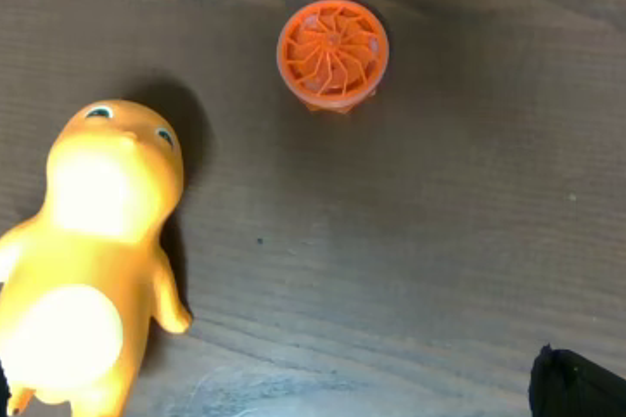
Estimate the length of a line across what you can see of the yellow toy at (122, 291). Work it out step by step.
Actual size ≈ 8.8 cm
Opposite edges: (23, 222), (181, 332)
Size in the image = √((181 - 23)² + (332 - 222)²) = 193 px
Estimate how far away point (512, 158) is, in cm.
26.5
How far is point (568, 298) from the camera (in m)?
0.25
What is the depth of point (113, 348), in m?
0.22
